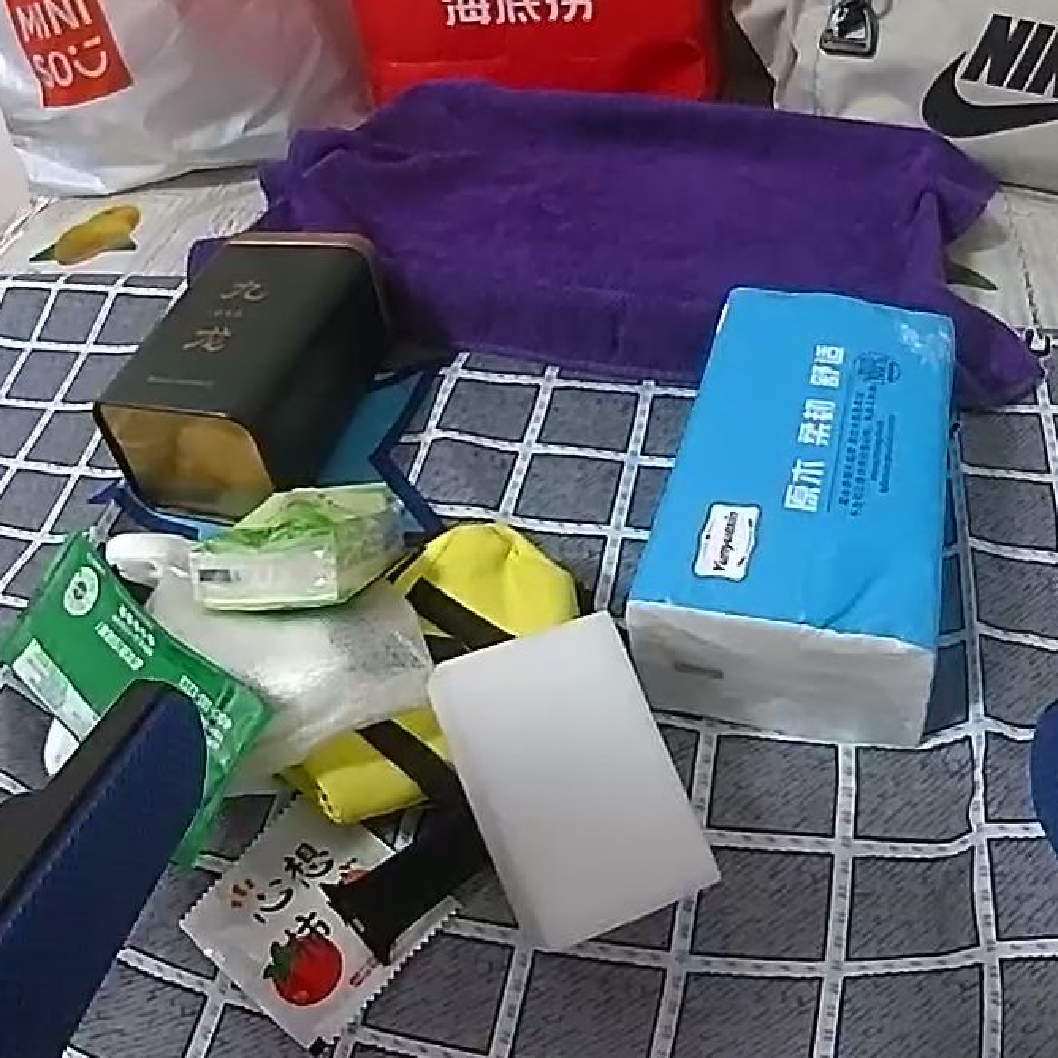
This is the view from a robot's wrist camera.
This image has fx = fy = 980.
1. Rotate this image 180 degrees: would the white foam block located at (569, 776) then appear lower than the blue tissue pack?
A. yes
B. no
B. no
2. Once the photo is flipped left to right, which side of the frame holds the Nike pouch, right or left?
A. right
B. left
B. left
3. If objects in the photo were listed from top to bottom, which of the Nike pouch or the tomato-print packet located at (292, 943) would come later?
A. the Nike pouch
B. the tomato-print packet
B. the tomato-print packet
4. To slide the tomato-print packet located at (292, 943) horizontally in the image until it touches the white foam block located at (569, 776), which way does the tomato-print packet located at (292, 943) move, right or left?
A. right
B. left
A. right
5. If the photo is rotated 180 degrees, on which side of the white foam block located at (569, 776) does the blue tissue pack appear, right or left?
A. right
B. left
B. left
